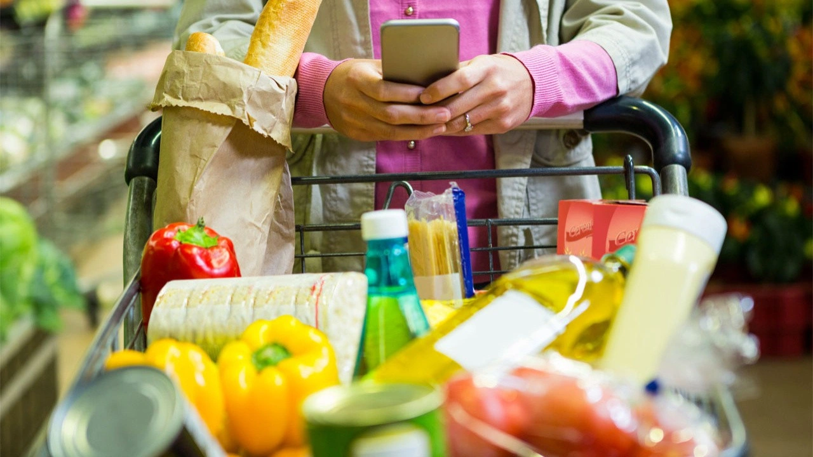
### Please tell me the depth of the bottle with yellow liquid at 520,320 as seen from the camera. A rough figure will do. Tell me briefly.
94 centimeters or so.

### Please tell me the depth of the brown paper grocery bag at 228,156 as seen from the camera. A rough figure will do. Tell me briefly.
120 centimeters or so.

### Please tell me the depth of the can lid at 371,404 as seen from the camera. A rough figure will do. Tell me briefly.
77 centimeters or so.

